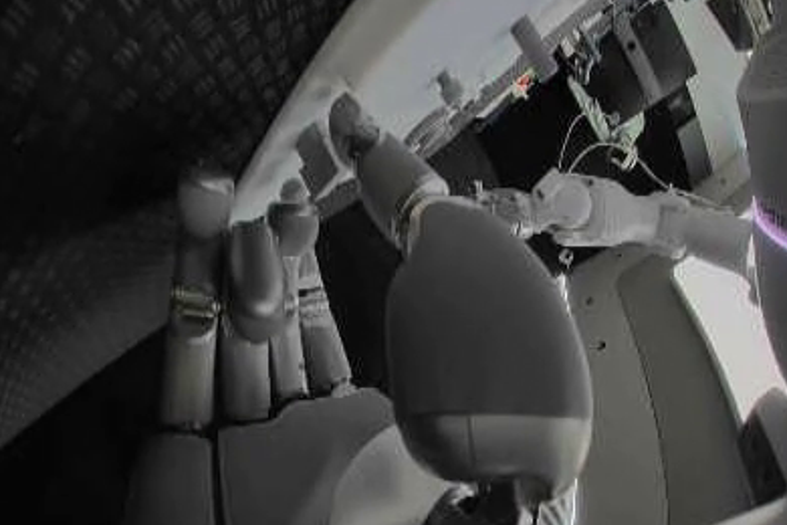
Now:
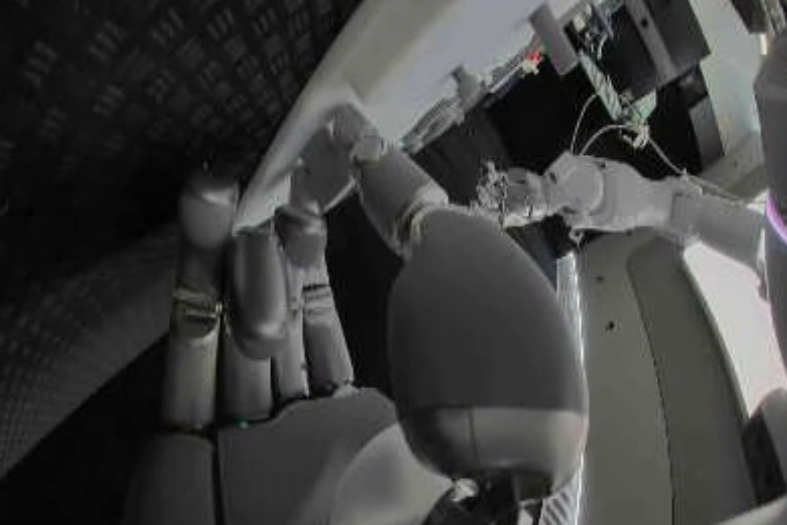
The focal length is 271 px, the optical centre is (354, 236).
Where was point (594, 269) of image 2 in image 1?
[583, 291]
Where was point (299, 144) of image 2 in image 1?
[294, 135]
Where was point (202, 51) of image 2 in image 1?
[213, 23]
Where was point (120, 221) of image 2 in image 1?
[119, 184]
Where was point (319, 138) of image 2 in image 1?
[314, 128]
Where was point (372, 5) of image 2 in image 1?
[361, 2]
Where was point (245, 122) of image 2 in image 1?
[243, 103]
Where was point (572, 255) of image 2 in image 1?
[562, 277]
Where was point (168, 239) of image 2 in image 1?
[162, 219]
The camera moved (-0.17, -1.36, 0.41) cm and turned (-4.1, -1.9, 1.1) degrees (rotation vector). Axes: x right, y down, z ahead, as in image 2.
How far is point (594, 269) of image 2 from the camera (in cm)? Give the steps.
In image 1: (583, 291)
Lens distortion: too large to triangulate
Estimated depth ≈ 201.4 cm
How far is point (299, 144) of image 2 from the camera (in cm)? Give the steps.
In image 1: (294, 135)
Lens distortion: too large to triangulate
Estimated depth ≈ 11.7 cm
